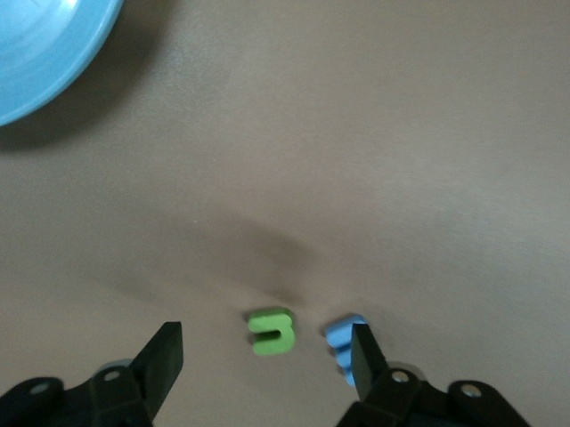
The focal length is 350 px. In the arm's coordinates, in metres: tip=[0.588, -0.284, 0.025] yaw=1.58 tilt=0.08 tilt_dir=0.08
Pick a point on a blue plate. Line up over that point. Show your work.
Blue plate: pixel (50, 37)
Spot straight below the gripper: (268, 323)
Offset right in the image: about -0.094 m
Offset up in the image: about 0.145 m
Image right, in the arm's axes = (cos(yaw), sin(yaw)) = (cos(1.58), sin(1.58)) = (-0.009, 1.000)
Image up, in the arm's axes = (-sin(yaw), cos(yaw)) = (-1.000, -0.009)
Move = offset right * image right + offset up * image up = -0.094 * (-0.009, 1.000) + 0.145 * (-1.000, -0.009) = (-0.144, -0.095) m
New position = tip + move = (0.588, -0.284) + (-0.144, -0.095) = (0.444, -0.379) m
Length of the move = sqrt((-0.144)^2 + (-0.095)^2) = 0.173 m
Already lined up (within 0.02 m)? 0.173 >= 0.02, so no
